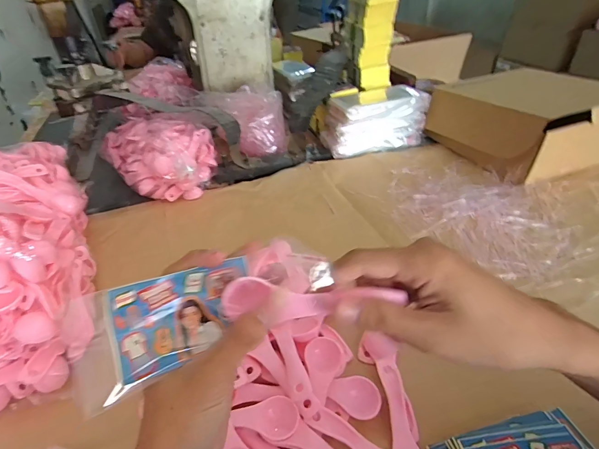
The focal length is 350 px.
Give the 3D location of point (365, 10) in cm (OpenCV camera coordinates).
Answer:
(12.3, -41.4, 68.8)

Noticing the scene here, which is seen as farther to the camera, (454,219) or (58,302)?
(454,219)

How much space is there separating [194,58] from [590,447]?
2.886ft

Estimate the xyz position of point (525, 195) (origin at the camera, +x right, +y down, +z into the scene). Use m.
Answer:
(0.361, -0.046, 0.595)

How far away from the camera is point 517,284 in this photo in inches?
18.10

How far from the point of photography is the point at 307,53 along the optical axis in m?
1.226

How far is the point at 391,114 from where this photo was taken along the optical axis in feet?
2.386

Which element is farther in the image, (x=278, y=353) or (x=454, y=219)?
(x=454, y=219)

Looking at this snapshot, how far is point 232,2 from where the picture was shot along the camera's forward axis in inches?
29.46

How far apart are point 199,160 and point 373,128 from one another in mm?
358

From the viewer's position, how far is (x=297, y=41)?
1250mm

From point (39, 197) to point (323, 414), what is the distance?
17.60 inches

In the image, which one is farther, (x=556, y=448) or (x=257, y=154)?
(x=257, y=154)

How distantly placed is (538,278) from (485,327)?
32.6 centimetres

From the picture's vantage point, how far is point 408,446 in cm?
30.6

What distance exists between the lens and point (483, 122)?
671 mm

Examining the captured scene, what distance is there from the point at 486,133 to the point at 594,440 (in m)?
0.500

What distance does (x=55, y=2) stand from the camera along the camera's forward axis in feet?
2.120

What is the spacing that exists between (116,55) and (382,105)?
1.114 metres

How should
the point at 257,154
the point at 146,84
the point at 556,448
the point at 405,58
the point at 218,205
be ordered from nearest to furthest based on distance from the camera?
the point at 556,448 → the point at 218,205 → the point at 257,154 → the point at 146,84 → the point at 405,58

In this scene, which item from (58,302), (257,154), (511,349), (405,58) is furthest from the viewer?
(405,58)

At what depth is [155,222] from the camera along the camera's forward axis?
57.2cm

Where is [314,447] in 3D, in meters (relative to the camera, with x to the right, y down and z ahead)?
(0.011, 0.186, 0.294)
